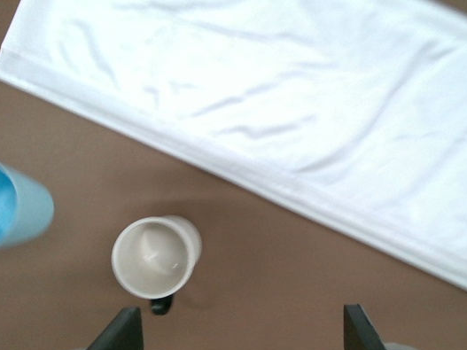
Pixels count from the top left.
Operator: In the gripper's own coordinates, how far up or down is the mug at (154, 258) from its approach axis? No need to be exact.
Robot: Down: 73 millimetres.
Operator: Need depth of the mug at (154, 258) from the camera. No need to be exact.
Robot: 464 millimetres.
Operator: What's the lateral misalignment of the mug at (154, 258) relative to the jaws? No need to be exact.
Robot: Left: 139 millimetres.
